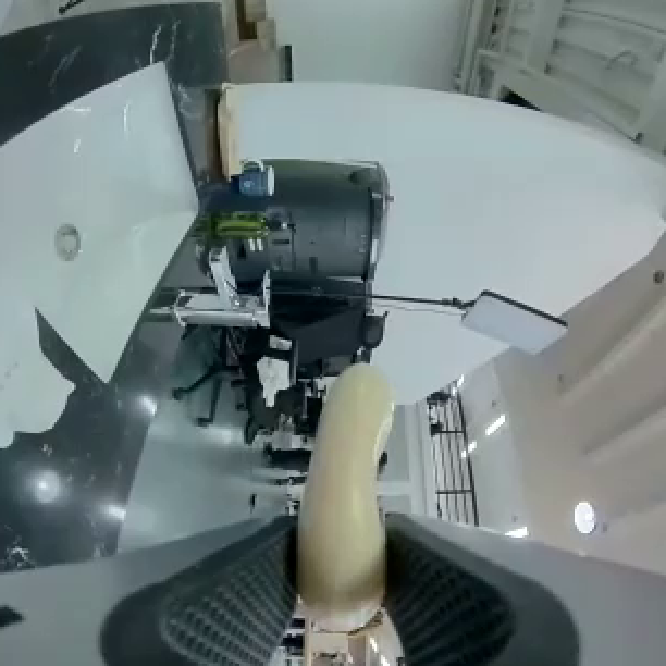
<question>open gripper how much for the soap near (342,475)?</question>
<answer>~2.4 centimeters</answer>
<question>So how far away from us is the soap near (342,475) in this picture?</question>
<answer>~10.4 centimeters</answer>
